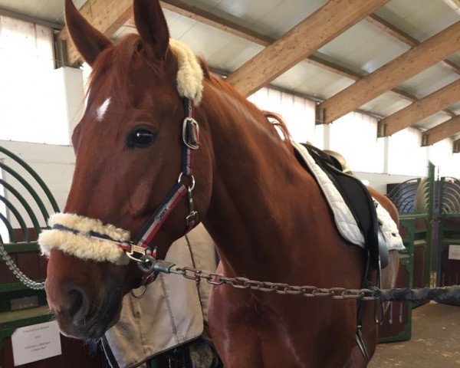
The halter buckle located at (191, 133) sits 1.0 m from the camera.
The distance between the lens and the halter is 1.0 m.
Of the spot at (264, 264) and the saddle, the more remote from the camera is the saddle.
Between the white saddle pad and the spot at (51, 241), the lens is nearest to the spot at (51, 241).
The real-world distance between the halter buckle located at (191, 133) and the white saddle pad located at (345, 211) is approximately 0.7 m.
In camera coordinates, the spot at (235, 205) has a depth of 1.2 m.
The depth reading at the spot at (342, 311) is 1.4 m.
